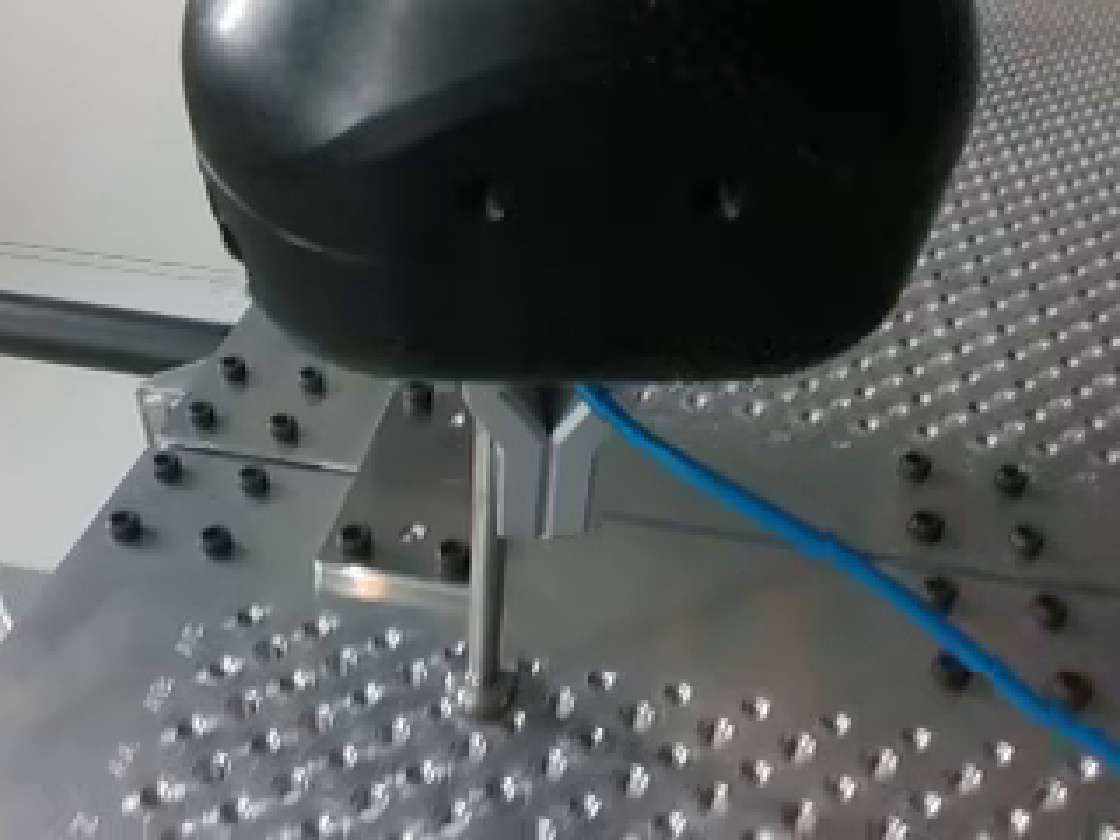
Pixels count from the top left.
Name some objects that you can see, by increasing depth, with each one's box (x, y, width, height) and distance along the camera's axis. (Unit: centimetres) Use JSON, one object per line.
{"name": "black screw", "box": [1046, 668, 50, 42], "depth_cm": 28.4}
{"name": "black screw", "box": [931, 651, 42, 42], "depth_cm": 28.8}
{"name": "black screw", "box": [1029, 595, 42, 39], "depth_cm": 30.4}
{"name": "black screw", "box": [924, 578, 35, 38], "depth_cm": 30.9}
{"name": "black screw", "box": [336, 522, 35, 38], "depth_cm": 31.7}
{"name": "black screw", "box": [438, 539, 31, 45], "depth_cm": 31.7}
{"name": "black screw", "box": [200, 525, 34, 35], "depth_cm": 32.5}
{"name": "black screw", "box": [108, 511, 36, 35], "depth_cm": 32.6}
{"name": "black screw", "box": [1008, 525, 38, 35], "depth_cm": 32.8}
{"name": "black screw", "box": [906, 511, 39, 35], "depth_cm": 33.2}
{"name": "black screw", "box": [238, 466, 32, 31], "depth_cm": 34.5}
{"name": "black screw", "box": [150, 452, 32, 31], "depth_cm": 34.9}
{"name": "black screw", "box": [994, 466, 35, 31], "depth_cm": 35.0}
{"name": "black screw", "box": [900, 452, 34, 31], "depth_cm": 35.5}
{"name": "black screw", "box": [270, 413, 28, 31], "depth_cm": 37.2}
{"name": "black screw", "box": [402, 382, 32, 34], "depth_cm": 37.6}

